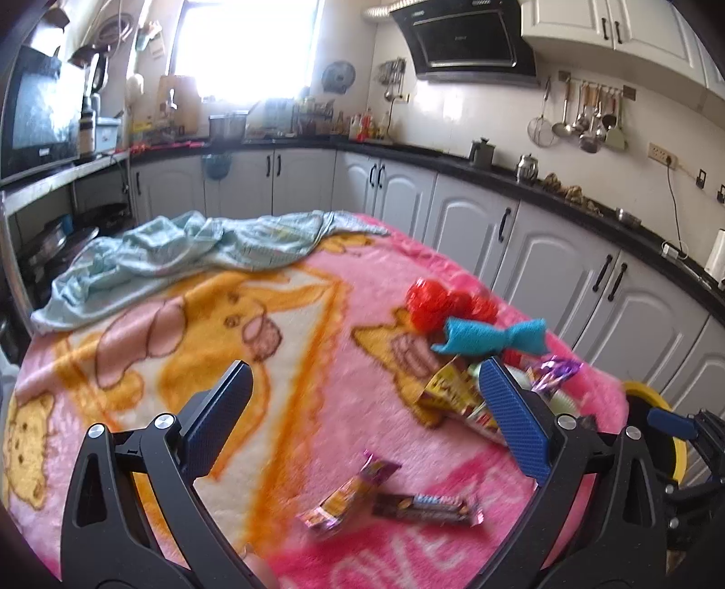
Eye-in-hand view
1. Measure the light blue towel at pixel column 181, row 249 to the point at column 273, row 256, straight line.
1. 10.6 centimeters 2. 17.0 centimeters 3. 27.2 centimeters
2. 17.0 centimeters
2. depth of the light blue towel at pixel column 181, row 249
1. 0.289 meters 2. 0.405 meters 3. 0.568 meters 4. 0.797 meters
2. 0.405 meters
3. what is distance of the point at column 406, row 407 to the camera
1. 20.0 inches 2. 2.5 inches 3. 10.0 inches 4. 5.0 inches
3. 10.0 inches
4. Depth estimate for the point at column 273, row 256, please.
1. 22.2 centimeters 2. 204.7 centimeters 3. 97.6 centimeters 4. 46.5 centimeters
4. 46.5 centimeters
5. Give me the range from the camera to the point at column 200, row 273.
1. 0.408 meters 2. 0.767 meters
1. 0.408 meters
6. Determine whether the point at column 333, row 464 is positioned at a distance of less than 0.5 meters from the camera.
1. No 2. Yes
2. Yes
